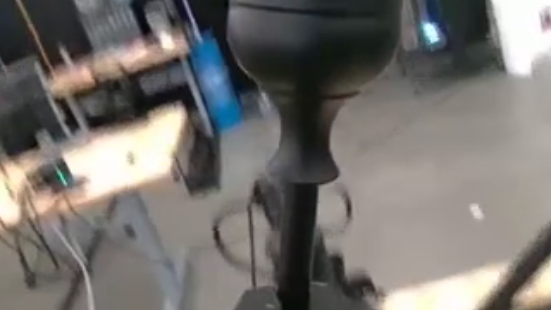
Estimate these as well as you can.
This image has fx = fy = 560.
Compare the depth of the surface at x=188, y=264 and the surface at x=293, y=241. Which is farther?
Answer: surface at x=188, y=264
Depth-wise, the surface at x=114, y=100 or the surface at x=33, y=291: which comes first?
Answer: surface at x=114, y=100
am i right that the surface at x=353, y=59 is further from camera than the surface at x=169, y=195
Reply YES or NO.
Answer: NO
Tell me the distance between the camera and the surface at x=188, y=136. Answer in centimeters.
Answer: 234
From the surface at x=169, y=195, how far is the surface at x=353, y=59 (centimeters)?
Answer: 368
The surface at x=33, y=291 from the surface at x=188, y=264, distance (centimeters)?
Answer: 97
